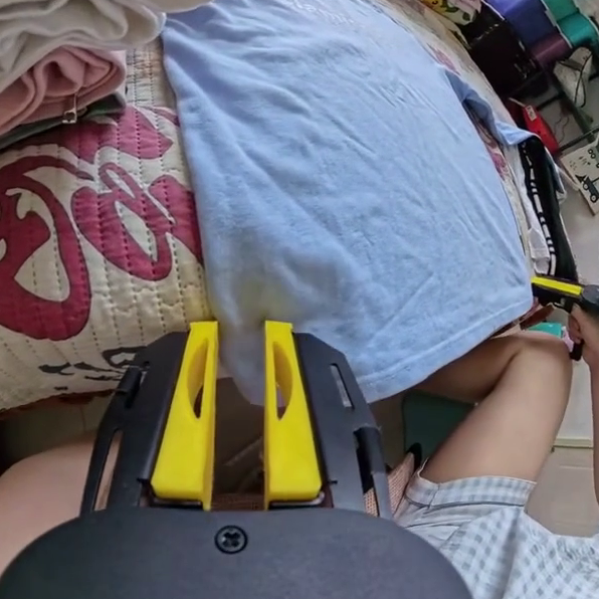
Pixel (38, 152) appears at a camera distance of 11.6 centimetres.
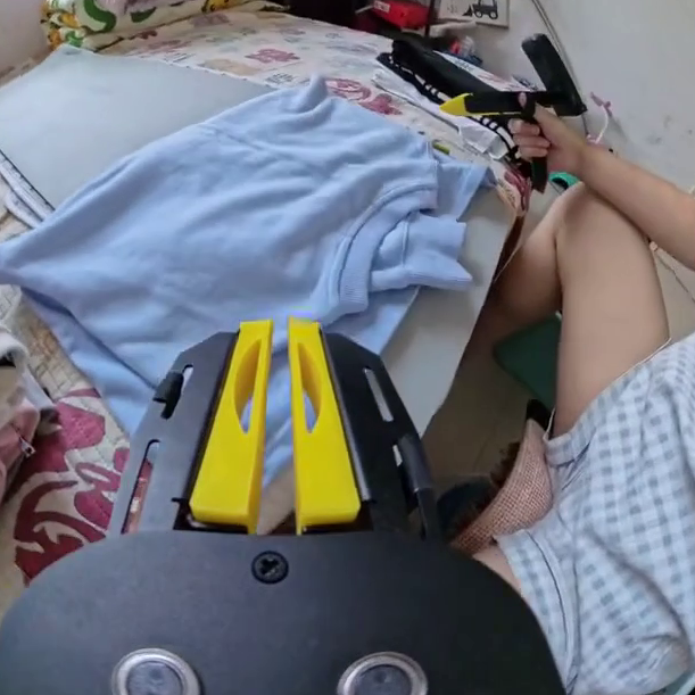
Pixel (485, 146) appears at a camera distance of 55.8 centimetres.
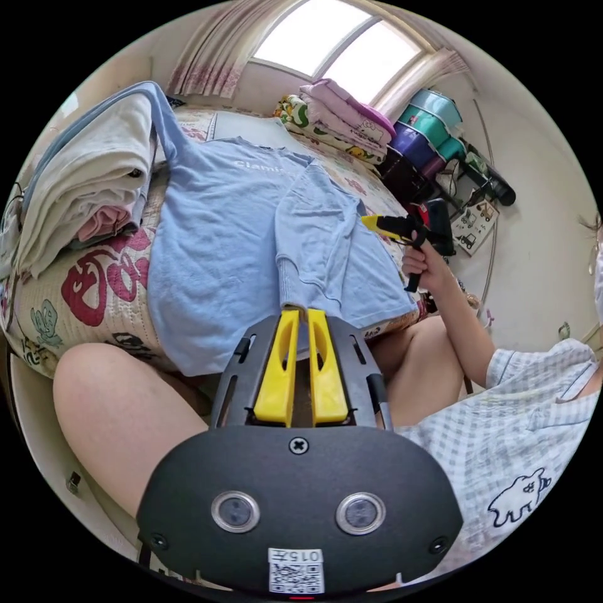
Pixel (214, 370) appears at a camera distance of 19.8 centimetres.
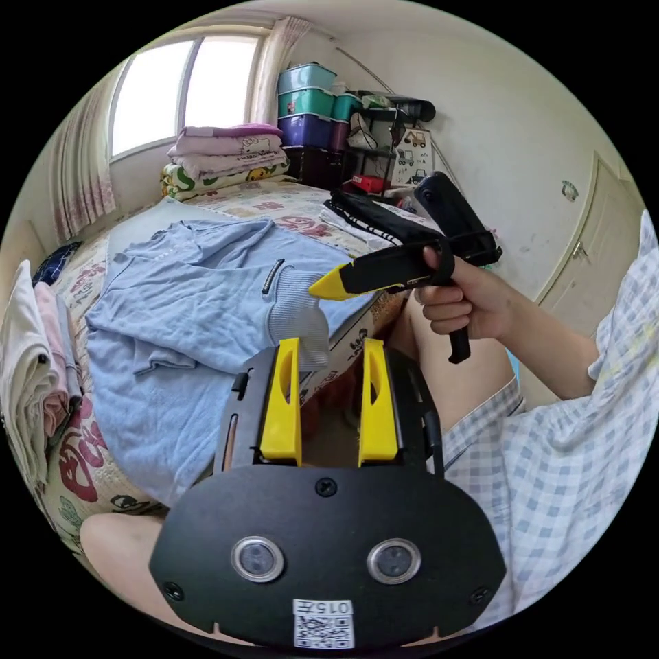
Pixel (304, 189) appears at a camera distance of 111.7 centimetres.
